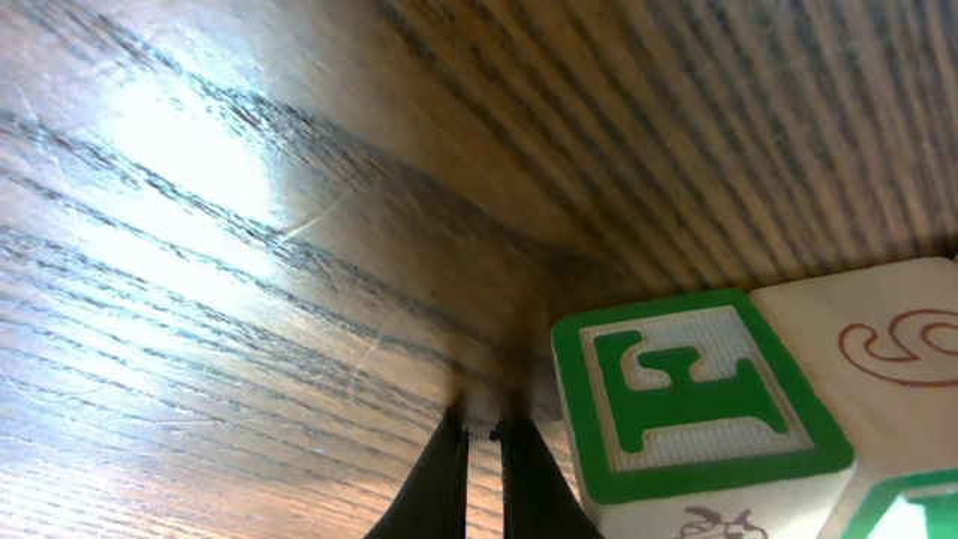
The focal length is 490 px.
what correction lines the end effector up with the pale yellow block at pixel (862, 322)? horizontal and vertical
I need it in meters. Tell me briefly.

That's 0.053 m to the right and 0.037 m up.

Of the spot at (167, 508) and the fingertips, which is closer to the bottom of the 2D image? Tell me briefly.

The spot at (167, 508) is closer to the bottom edge than the fingertips.

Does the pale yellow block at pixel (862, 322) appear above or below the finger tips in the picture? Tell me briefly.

In the picture, the pale yellow block at pixel (862, 322) is above the finger tips.

